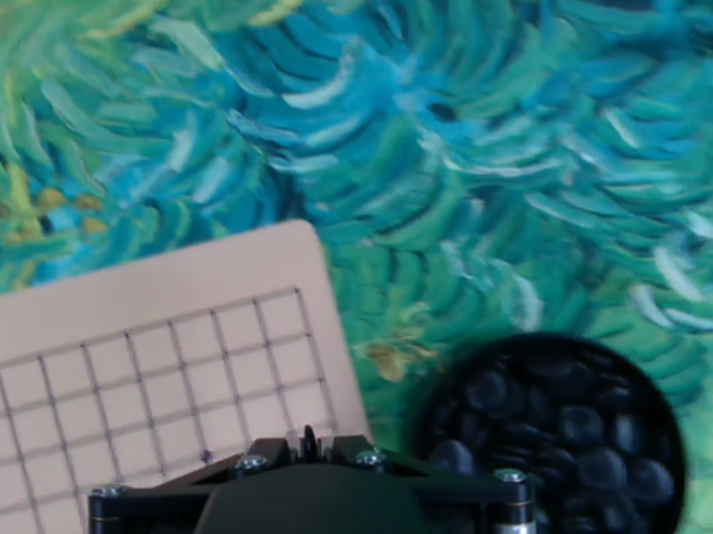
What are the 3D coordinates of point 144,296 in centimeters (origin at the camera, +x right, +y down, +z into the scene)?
(-11.0, 1.5, 34.8)

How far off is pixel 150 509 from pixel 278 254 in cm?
23.5

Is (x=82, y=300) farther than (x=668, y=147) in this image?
No

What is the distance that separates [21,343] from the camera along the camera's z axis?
0.34 metres

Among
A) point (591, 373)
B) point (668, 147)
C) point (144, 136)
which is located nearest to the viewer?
point (591, 373)

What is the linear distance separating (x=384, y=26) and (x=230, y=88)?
0.09 metres

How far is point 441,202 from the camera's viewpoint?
0.36 meters

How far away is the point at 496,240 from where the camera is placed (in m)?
0.36

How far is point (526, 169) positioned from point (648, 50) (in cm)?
8.9

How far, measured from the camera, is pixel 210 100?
352mm

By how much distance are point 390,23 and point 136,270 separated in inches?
7.26

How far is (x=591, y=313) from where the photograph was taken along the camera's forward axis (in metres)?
0.37

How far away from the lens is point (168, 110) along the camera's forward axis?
0.35 m

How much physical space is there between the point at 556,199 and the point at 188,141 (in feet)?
0.64

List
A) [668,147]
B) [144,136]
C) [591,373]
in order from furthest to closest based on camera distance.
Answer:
[668,147] > [144,136] > [591,373]

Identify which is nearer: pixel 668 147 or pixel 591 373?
pixel 591 373

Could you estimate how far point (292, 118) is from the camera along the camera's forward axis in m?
0.35

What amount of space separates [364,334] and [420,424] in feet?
0.20

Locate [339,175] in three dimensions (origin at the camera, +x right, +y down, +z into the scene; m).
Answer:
(-0.009, -0.048, 0.357)

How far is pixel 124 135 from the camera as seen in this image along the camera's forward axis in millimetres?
348

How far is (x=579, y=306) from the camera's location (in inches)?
14.44

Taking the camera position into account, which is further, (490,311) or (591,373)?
(490,311)

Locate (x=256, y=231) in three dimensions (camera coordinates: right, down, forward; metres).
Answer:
(-0.052, -0.019, 0.353)
